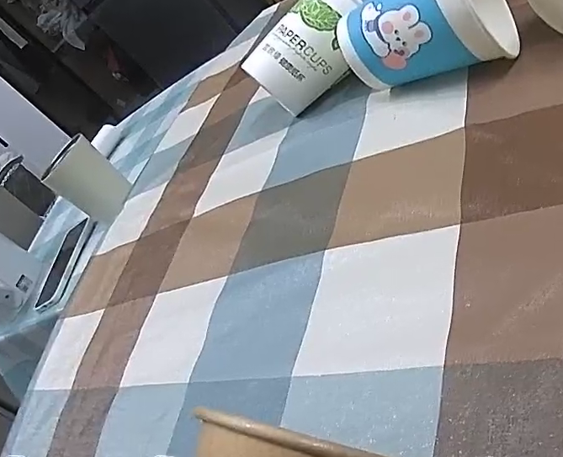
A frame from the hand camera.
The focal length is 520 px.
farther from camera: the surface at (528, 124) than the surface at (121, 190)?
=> No
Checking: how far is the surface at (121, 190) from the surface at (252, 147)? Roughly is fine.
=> Straight line: 0.41 meters.
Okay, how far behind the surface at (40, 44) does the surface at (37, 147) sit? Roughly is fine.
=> The surface at (37, 147) is farther by 0.57 meters.
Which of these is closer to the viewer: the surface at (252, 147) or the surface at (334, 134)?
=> The surface at (334, 134) is in front.
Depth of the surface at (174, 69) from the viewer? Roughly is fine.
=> Roughly 2.28 meters from the viewpoint.
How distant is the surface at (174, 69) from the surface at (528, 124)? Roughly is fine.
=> About 2.26 meters, straight-line.
